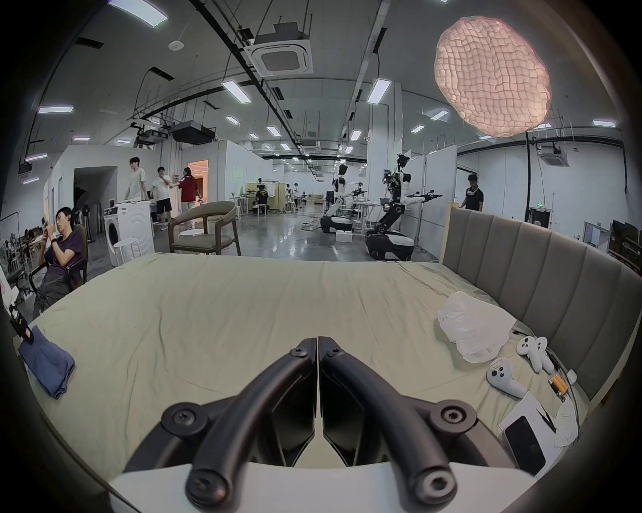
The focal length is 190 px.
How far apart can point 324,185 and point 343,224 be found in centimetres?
395.7

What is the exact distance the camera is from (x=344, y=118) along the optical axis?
632.1cm

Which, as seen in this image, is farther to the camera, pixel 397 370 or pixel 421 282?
pixel 421 282

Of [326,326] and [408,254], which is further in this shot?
[408,254]

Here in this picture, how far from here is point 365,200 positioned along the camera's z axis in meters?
4.02

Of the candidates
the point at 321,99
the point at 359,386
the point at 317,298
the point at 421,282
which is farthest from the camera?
the point at 321,99

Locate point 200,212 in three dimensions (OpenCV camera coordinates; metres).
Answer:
(-1.190, -0.436, 1.597)

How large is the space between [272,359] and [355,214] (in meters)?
5.76

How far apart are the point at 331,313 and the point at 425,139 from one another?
8.86 metres

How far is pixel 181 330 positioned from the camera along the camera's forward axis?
0.40 m

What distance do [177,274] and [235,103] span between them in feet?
24.54

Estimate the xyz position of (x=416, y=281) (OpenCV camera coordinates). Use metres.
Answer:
(0.428, 0.108, 0.785)

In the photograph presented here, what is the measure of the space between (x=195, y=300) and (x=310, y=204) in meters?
7.01

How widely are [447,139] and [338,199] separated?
671.4 cm

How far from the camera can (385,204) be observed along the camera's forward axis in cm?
257.9

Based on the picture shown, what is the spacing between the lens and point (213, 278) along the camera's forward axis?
0.71 meters

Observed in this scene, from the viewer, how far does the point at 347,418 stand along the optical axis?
0.206ft

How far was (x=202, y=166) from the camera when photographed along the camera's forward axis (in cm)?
583.2

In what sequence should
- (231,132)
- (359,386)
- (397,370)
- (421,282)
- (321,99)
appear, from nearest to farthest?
(359,386) < (397,370) < (421,282) < (321,99) < (231,132)

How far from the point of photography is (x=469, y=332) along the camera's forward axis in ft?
1.19

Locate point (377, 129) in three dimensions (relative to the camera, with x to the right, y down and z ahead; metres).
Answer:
(1.772, -4.060, 4.974)

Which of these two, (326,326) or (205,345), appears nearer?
(205,345)

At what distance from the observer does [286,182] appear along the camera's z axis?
24.033 feet
